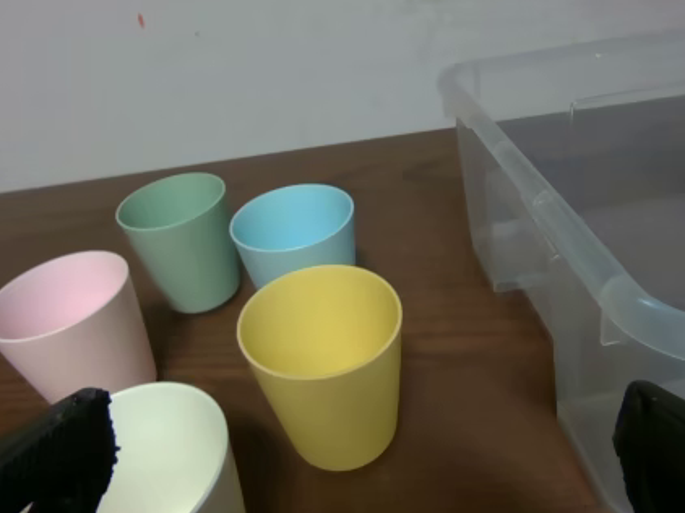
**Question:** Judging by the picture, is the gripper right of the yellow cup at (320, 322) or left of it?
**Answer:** right

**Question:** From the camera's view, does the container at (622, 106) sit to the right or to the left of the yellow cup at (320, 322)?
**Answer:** right

